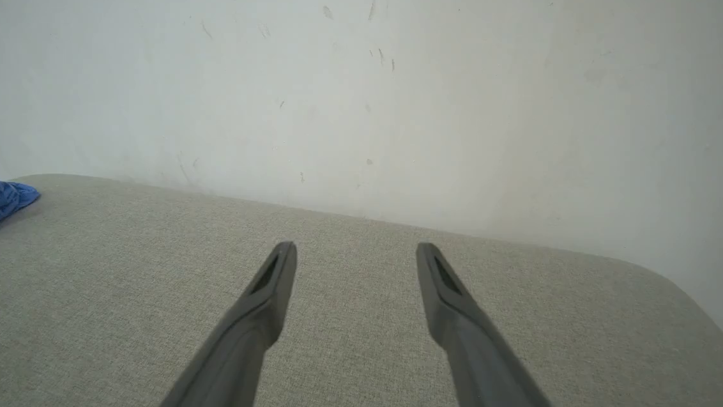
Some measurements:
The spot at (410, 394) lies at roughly 8.6 inches from the camera.
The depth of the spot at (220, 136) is 22.7 inches.
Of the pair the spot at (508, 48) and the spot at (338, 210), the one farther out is the spot at (338, 210).
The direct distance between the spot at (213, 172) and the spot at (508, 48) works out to 21.4 inches.
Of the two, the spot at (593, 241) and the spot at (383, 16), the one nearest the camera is the spot at (383, 16).
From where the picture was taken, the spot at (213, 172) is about 24.5 inches away.
